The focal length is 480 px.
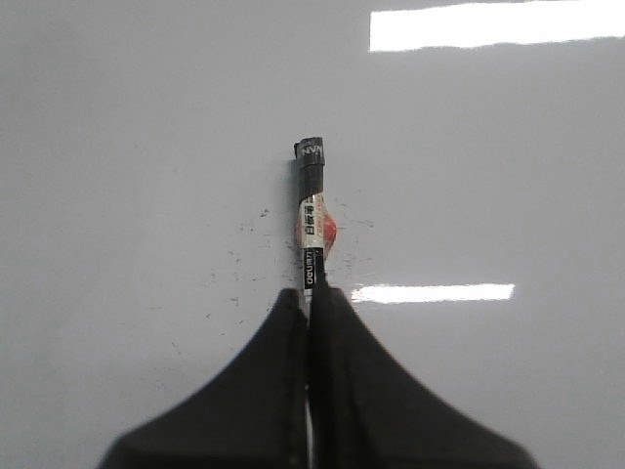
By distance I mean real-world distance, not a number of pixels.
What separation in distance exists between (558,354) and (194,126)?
31.0 centimetres

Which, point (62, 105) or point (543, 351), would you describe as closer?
point (543, 351)

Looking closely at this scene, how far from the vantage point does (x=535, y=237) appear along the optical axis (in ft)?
1.150

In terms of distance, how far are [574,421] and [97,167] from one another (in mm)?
383

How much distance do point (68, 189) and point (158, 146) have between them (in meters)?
0.073

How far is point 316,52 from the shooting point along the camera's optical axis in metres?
0.385

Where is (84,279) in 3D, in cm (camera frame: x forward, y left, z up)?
(34.7, 16.5, -4.8)

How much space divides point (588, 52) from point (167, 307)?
0.377m

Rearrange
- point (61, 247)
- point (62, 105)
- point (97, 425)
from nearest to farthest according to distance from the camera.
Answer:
point (97, 425) → point (61, 247) → point (62, 105)

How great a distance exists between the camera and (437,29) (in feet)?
1.271

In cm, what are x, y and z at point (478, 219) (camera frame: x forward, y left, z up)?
(35.4, -12.1, -0.5)

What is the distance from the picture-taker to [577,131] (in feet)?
1.205

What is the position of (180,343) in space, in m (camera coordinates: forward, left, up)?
(0.337, 0.093, -0.091)

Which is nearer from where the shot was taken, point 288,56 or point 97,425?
point 97,425

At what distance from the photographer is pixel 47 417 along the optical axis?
32.7 cm

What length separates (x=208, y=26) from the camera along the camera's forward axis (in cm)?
39.0

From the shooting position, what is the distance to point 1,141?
370mm

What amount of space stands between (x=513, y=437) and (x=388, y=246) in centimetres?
15.0

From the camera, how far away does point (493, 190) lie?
1.177 ft

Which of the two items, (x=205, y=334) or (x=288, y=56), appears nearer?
(x=205, y=334)

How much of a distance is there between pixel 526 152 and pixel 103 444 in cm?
36.5

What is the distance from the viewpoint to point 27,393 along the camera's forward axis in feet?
1.084

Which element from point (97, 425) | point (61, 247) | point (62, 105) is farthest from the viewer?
point (62, 105)
